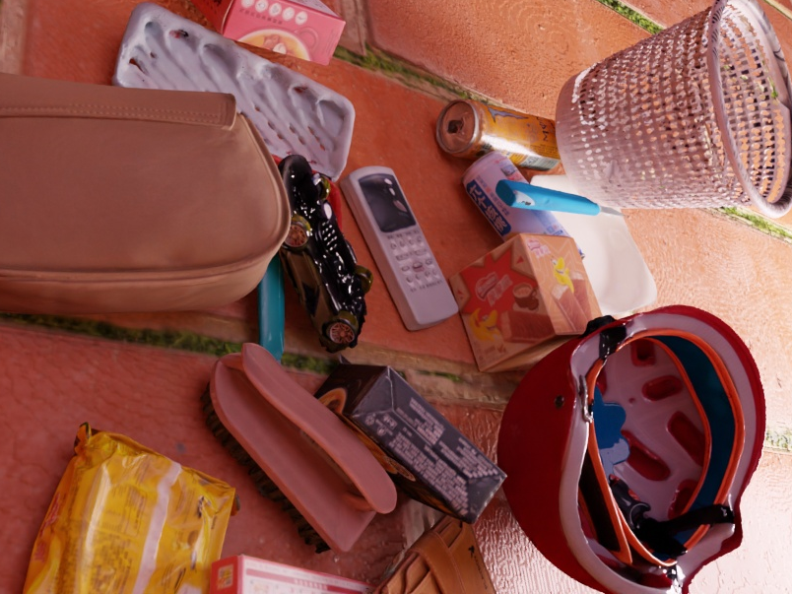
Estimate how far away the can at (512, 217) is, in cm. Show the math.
Edge pixels: (488, 152), (554, 235)
True size across the view ≈ 10.2 cm
Size in the image = √((554 - 488)² + (235 - 152)²) = 106 px
Focal length ≈ 900 px
Distance from the camera = focal length · true size / size in the image = 900 · 10.2 / 106 = 86.6 cm
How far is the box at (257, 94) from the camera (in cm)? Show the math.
Edge pixels: (126, 25), (346, 164)
True size across the view ≈ 20.0 cm
Size in the image = √((346 - 126)² + (164 - 25)²) = 260 px
Distance from the camera = focal length · true size / size in the image = 900 · 20.0 / 260 = 69.2 cm
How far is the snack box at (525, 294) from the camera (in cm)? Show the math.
Edge pixels: (462, 323), (588, 277)
True size across the view ≈ 11.8 cm
Size in the image = √((588 - 462)² + (323 - 277)²) = 134 px
Distance from the camera = focal length · true size / size in the image = 900 · 11.8 / 134 = 79.3 cm
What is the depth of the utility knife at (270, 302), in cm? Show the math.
Edge pixels: (276, 256), (278, 361)
True size across the view ≈ 7.5 cm
Size in the image = √((278 - 276)² + (361 - 256)²) = 105 px
Distance from the camera = focal length · true size / size in the image = 900 · 7.5 / 105 = 64.3 cm
